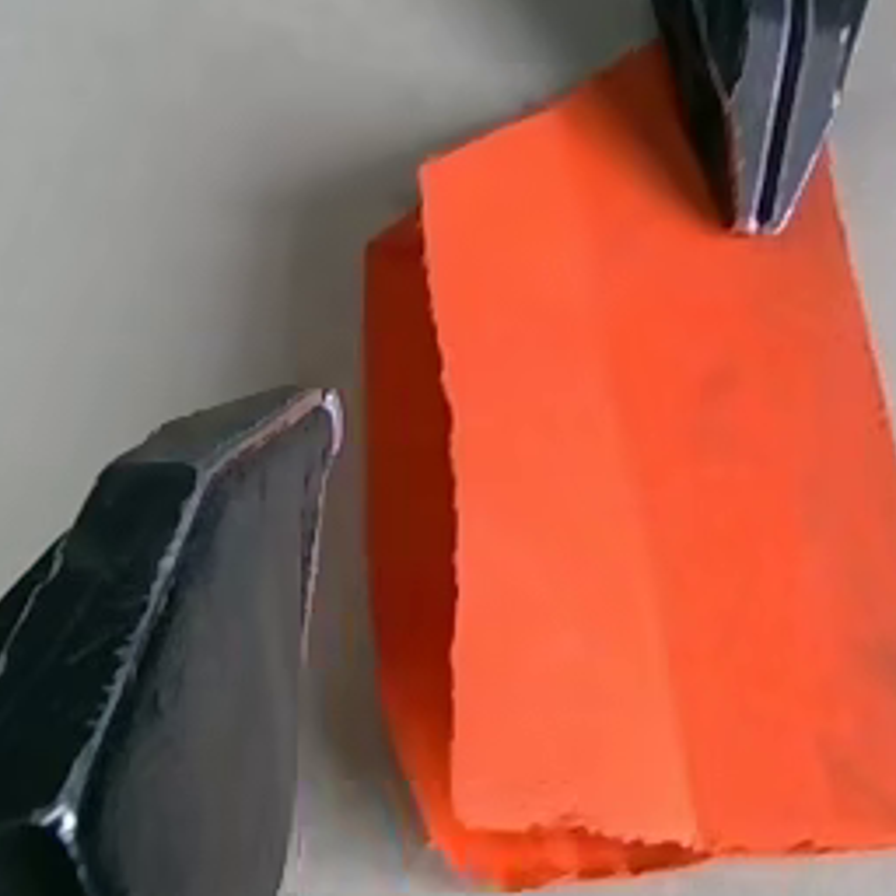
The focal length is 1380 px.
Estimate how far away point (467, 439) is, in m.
0.153
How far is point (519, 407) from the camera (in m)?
0.160
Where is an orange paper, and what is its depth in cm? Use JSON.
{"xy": [659, 642], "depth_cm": 15.5}
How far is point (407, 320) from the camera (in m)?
0.162
